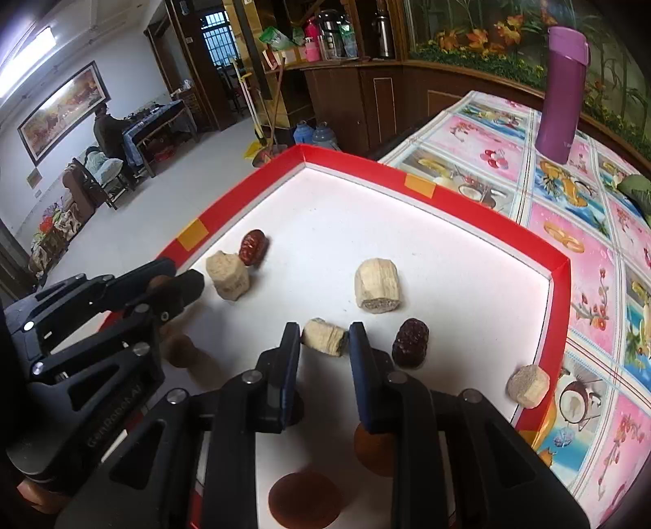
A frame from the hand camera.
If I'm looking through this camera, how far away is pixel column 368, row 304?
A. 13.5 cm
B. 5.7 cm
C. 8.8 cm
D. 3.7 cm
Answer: A. 13.5 cm
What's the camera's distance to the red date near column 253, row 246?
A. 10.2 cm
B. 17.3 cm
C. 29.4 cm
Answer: B. 17.3 cm
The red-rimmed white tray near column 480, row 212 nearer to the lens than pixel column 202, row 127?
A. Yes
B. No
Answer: A. Yes
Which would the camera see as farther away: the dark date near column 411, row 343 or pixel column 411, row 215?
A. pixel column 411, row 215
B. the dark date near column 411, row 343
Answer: A. pixel column 411, row 215
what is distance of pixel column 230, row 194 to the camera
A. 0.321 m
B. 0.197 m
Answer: B. 0.197 m
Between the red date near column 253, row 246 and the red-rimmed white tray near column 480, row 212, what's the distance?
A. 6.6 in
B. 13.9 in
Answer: A. 6.6 in
